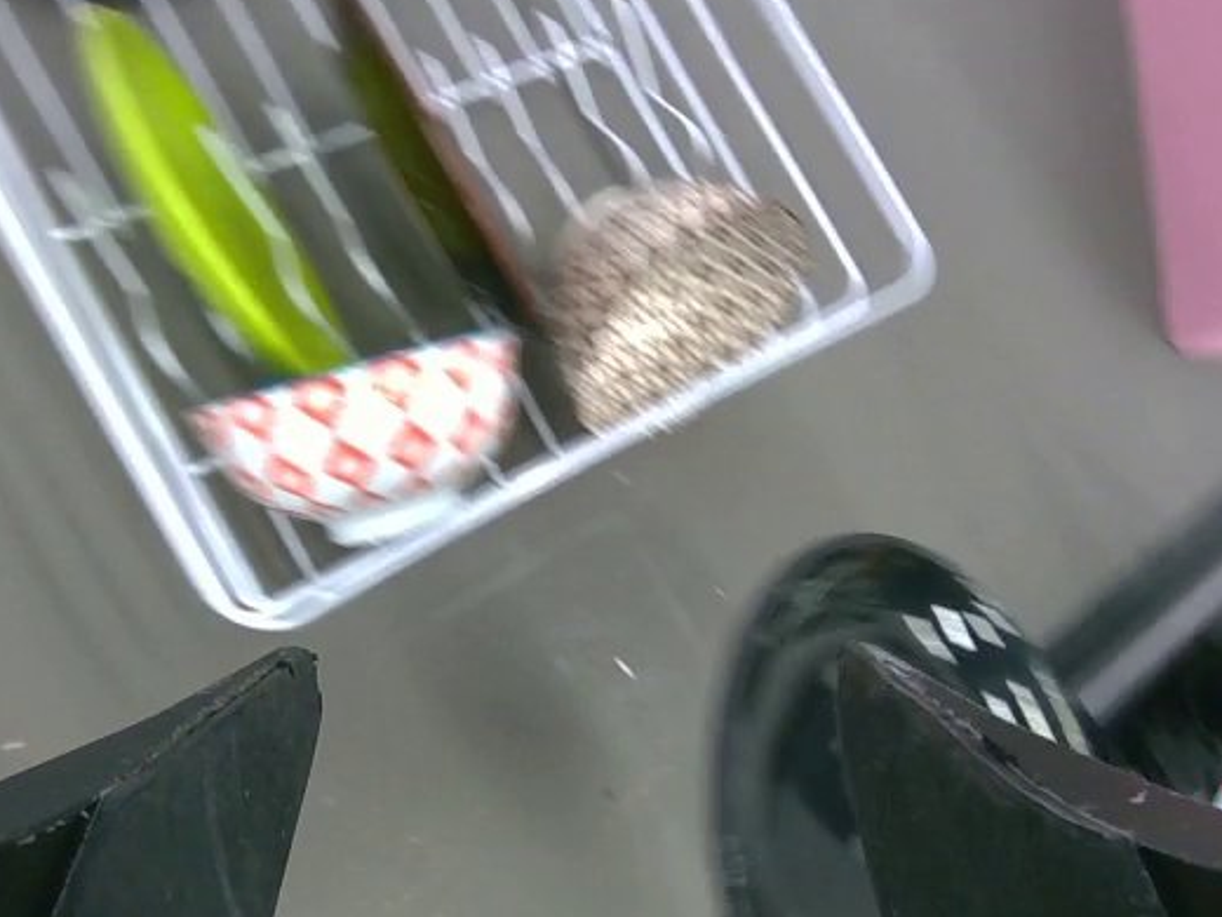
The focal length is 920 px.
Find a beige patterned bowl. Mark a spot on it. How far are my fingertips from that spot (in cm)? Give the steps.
Where the fingertips would meet: pixel (572, 668), depth ≈ 14.9 cm
Beige patterned bowl: pixel (677, 276), depth ≈ 34.4 cm
Ahead = object depth - fingertip depth = 34.4 - 14.9 = 19.5 cm
Right of the fingertips ≈ 4.1 cm
Down from the fingertips ≈ -12.1 cm
Total distance = sqrt(ahead^2 + right^2 + down^2) = sqrt(19.5^2 + 4.1^2 + (-12.1)^2) = 23.3 cm
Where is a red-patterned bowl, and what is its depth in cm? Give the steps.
Location: (370, 452)
Edge pixels: (238, 488), (515, 411)
Span in pixels = sqrt((515 - 238)^2 + (488 - 411)^2) = 288 px
Actual span ≈ 9.7 cm
Depth = focal length * actual span / span in pixels = 920 * 9.7 / 288 = 31.0 cm
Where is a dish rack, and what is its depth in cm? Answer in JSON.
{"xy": [572, 90], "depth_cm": 46.3}
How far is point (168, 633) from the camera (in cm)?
36.9
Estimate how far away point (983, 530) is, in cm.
49.8
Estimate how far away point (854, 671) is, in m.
0.139
